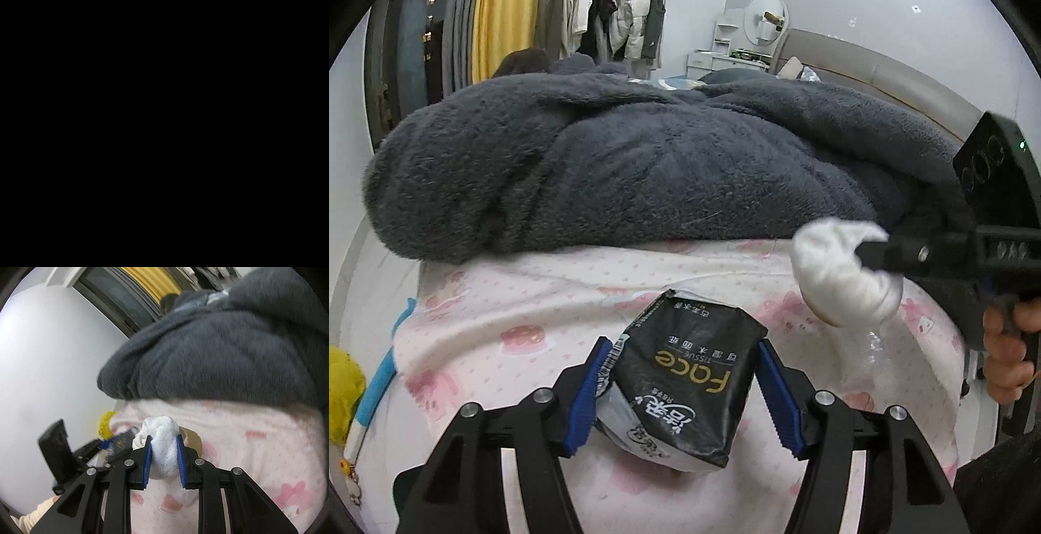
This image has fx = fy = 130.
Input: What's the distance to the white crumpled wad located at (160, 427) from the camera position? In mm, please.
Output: 113
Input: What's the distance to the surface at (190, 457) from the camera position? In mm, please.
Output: 85
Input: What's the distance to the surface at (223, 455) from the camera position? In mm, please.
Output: 139
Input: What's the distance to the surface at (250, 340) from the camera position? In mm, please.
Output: 128
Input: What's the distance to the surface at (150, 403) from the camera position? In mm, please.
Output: 309
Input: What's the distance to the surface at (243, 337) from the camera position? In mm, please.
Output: 135
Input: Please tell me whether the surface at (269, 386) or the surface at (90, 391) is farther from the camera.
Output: surface at (90, 391)
